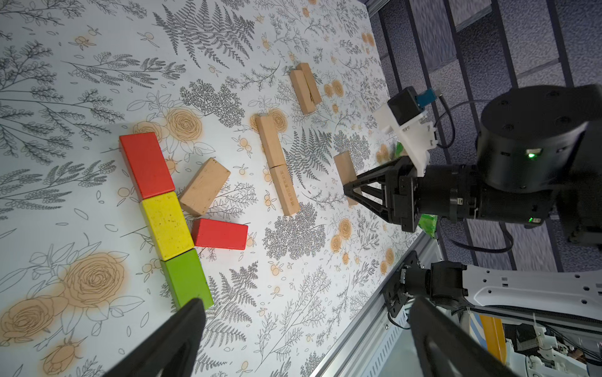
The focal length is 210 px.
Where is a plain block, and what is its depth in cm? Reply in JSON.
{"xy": [204, 186], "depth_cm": 23.9}
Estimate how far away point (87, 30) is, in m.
0.216
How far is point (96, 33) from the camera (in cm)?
22.1
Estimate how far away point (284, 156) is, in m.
0.360
